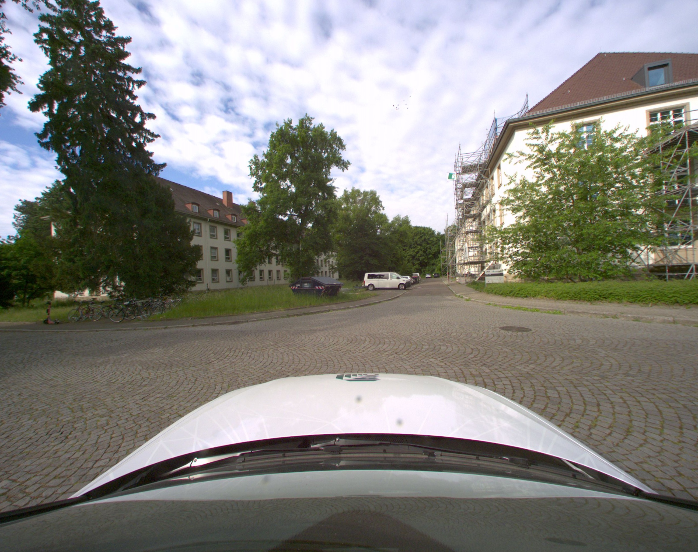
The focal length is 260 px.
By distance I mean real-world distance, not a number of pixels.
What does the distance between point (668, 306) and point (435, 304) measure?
298 inches

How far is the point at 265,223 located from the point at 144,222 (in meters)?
12.5

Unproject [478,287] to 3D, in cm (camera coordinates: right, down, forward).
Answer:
(1062, 107, 2234)

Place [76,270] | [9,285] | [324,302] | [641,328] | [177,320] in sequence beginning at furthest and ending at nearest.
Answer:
[9,285], [76,270], [324,302], [177,320], [641,328]

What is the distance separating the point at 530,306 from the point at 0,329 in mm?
25633

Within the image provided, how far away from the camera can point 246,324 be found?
34.1 feet

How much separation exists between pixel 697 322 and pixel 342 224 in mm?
43225

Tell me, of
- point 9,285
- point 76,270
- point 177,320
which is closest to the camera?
point 177,320

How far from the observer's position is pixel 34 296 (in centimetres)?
2352

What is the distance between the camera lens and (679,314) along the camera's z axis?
290 inches

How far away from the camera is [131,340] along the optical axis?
25.5 ft

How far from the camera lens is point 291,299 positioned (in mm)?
15610

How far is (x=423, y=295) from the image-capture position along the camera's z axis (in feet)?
60.9

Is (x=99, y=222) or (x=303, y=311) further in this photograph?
(x=99, y=222)

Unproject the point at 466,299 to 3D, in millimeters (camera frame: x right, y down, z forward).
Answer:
(6490, 1441, 15032)

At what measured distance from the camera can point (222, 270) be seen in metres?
43.3

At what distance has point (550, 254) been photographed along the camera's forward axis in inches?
524

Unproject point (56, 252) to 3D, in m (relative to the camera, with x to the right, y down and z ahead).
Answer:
(-21.77, -1.56, 19.10)

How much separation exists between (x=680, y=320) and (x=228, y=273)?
49.4 meters

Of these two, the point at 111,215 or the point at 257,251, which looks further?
the point at 257,251

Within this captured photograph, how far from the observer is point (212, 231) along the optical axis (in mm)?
43132

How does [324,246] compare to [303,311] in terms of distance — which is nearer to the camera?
[303,311]

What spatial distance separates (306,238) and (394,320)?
25.5 meters
